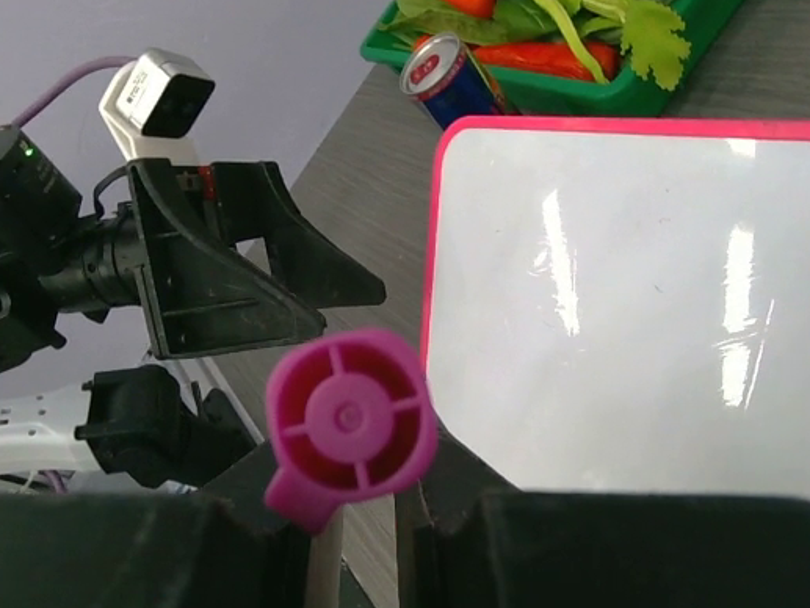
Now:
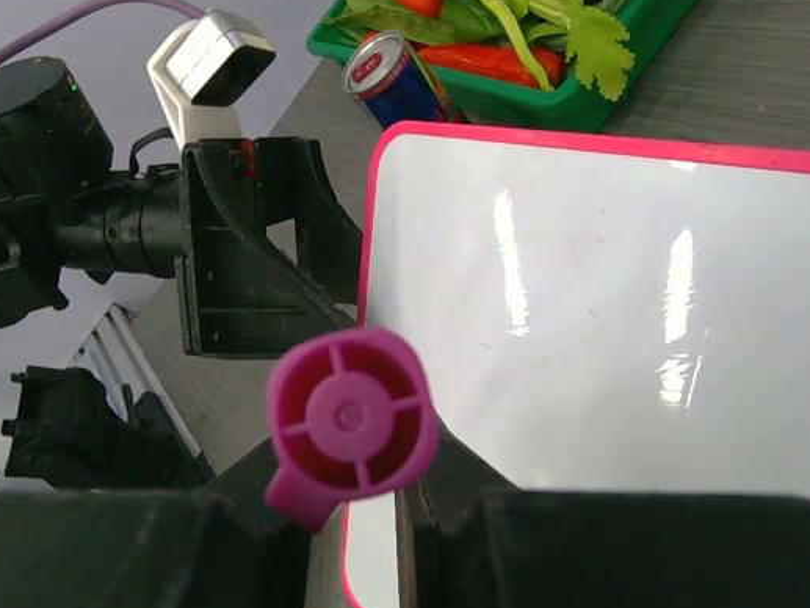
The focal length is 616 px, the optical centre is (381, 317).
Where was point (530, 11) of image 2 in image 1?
[583, 7]
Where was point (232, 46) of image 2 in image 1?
moved
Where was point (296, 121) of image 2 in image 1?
[351, 126]
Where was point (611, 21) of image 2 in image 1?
[666, 11]
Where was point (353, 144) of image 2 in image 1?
[407, 146]
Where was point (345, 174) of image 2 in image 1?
[399, 174]
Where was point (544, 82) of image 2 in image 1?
[599, 75]
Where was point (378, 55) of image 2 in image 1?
[435, 57]
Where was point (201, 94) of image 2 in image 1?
moved
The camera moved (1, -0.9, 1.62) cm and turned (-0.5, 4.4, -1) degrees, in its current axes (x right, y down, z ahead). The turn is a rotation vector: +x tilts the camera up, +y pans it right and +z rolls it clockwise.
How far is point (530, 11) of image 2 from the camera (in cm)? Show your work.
In image 1: (583, 7)
Lens distortion: small
With the camera's turn undone = (583, 7) rotated by (0.5, -4.4, 1) degrees = (538, 10)
Parallax in x = 538 - 530 = 8 px, too small to triangulate
Depth by eye: about 45.5 cm
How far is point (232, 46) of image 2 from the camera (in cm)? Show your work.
In image 1: it moved, so can't triangulate
Depth by eye: about 28.6 cm
